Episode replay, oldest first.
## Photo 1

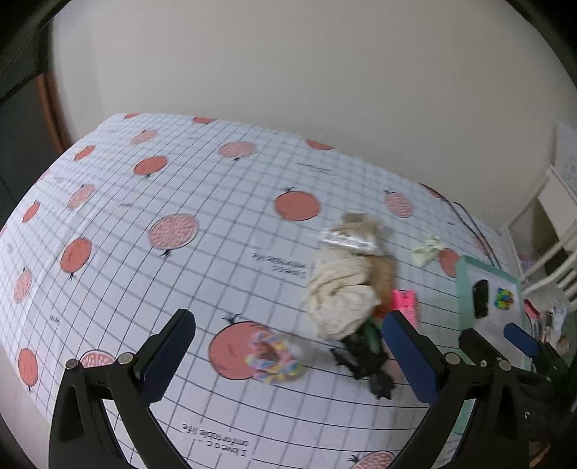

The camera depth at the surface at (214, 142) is 15.7 in.
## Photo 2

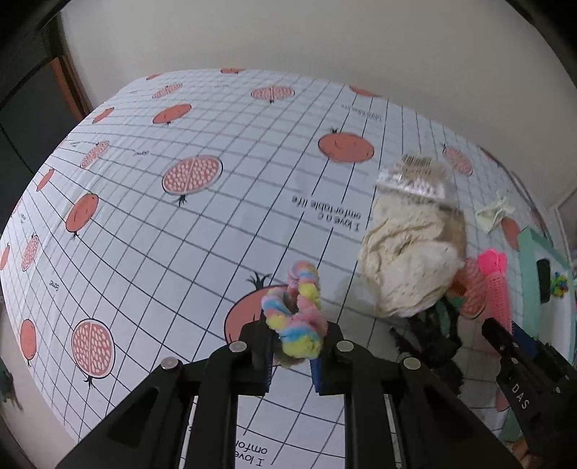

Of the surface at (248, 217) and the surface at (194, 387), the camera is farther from the surface at (248, 217).
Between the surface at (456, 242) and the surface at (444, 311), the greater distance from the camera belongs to the surface at (456, 242).
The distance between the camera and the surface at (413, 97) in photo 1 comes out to 13.5 in.
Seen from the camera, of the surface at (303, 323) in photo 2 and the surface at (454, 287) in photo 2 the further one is the surface at (454, 287) in photo 2.
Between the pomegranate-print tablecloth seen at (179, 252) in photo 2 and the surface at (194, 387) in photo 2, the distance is 5.5 in.
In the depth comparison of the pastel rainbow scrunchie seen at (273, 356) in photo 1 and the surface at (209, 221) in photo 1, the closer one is the pastel rainbow scrunchie seen at (273, 356) in photo 1.
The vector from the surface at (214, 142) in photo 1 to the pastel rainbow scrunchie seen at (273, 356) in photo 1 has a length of 15.9 in.
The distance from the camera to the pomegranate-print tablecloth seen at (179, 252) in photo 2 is 7.0 in.
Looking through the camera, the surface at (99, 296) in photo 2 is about 6.1 in away.
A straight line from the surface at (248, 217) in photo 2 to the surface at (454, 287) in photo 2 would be 7.7 in long.
